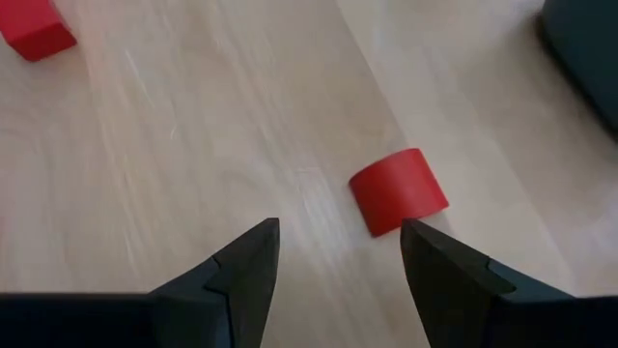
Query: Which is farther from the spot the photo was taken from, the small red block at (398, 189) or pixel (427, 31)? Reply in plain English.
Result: From the camera's viewpoint, the farther of the small red block at (398, 189) and pixel (427, 31) is pixel (427, 31).
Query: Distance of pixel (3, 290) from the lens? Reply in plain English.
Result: In this image, the depth of pixel (3, 290) is roughly 12.3 centimetres.
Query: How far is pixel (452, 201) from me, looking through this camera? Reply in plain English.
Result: From the viewpoint of this photo, pixel (452, 201) is 15.2 centimetres away.
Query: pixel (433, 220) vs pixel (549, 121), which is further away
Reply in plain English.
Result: Comparing how far pixel (433, 220) and pixel (549, 121) are from the camera, the farther is pixel (549, 121).
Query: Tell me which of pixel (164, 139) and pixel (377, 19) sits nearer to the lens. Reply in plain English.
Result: In this photo, of pixel (164, 139) and pixel (377, 19), the one closer to the camera is pixel (164, 139).
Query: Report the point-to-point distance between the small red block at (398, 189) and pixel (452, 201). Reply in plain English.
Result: The estimated distance from pixel (452, 201) to the small red block at (398, 189) is 3.9 centimetres.
